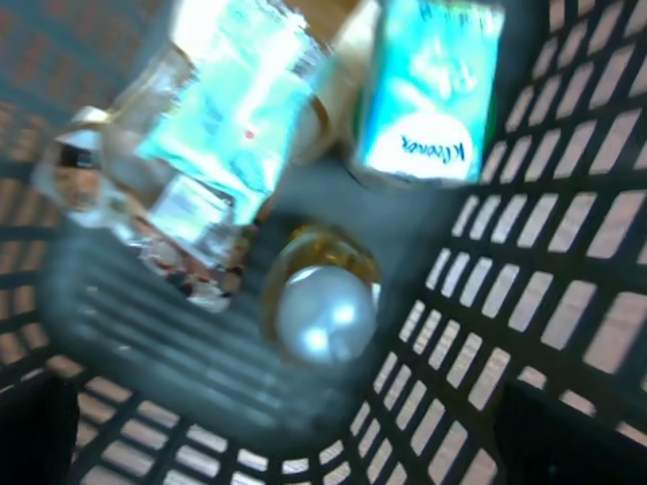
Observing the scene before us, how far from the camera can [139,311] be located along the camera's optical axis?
0.29 metres

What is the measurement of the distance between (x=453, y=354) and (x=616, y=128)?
12.0cm

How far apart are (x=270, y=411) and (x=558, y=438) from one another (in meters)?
0.25

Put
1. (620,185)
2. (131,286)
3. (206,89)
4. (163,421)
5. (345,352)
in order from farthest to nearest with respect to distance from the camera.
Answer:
1. (131,286)
2. (163,421)
3. (206,89)
4. (620,185)
5. (345,352)

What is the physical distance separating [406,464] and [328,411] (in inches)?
3.77

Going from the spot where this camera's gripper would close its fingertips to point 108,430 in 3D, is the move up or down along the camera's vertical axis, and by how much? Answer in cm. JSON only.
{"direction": "down", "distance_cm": 7.3}

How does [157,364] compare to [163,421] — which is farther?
[157,364]

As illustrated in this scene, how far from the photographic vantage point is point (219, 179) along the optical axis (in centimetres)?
22.8

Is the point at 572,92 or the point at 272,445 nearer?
the point at 572,92

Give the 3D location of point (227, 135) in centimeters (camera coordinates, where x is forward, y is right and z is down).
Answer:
(23.4, -5.3, -5.8)

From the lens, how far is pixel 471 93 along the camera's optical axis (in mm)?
188

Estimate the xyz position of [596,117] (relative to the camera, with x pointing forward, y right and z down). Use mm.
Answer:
(205, 120, -55)

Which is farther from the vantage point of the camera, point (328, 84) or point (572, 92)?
point (328, 84)

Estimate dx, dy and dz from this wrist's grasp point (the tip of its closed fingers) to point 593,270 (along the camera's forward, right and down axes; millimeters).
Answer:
(69, 105, -24)

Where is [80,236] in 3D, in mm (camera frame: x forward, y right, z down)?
(282, -165, -4)

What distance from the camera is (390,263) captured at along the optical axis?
0.984 ft

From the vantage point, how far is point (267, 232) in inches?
11.68

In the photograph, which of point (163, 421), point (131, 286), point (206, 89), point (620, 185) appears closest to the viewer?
point (620, 185)

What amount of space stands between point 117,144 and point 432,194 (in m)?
0.20

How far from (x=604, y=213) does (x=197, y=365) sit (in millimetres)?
248

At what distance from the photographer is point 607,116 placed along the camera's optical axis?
19.8cm

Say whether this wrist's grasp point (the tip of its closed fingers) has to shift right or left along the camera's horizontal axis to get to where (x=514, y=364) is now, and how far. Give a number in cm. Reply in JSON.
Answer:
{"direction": "right", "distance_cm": 8.4}

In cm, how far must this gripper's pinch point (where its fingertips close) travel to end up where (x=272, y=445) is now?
22.5

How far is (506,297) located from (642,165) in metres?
0.07

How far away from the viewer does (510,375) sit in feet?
0.58

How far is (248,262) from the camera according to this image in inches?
11.69

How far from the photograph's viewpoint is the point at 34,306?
10.52 inches
